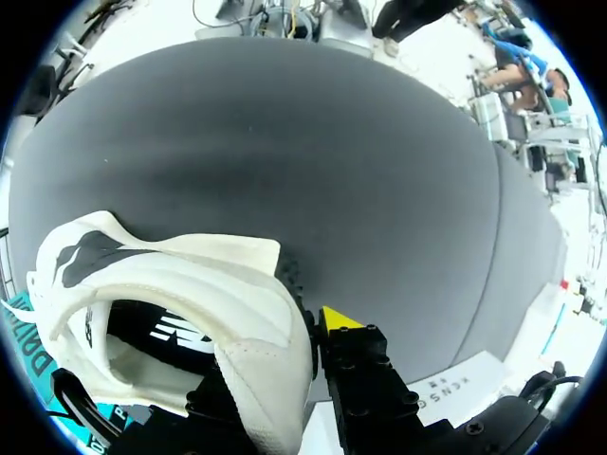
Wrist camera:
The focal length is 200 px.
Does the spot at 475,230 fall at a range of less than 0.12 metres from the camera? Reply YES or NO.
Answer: NO
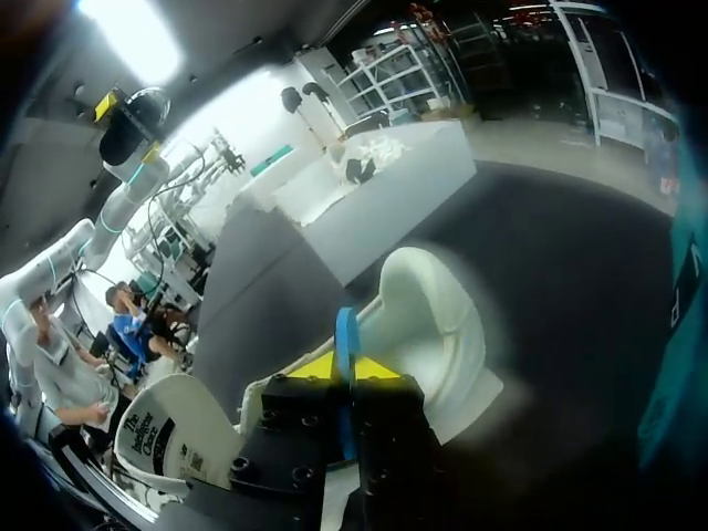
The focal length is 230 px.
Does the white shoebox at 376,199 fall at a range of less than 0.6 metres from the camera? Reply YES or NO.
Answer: YES
